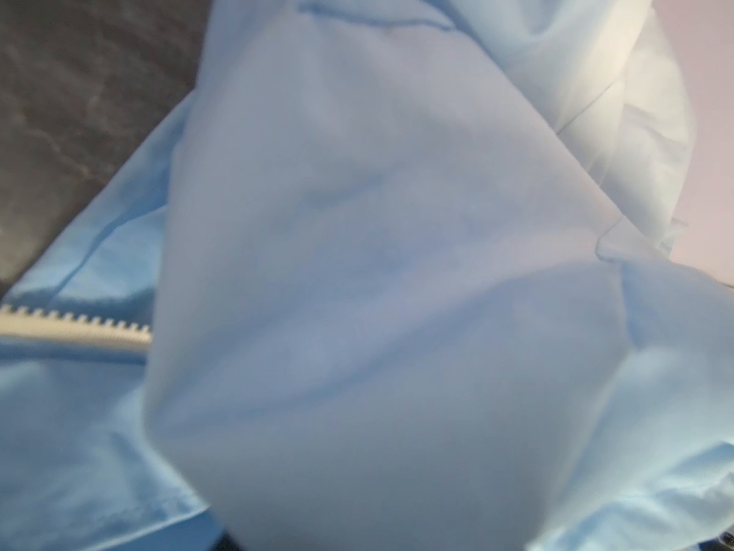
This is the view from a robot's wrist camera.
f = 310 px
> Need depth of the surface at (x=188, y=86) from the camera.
10.3 centimetres
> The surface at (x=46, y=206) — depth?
9.0 centimetres
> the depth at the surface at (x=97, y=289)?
10.2 centimetres
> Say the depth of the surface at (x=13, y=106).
8.0 centimetres
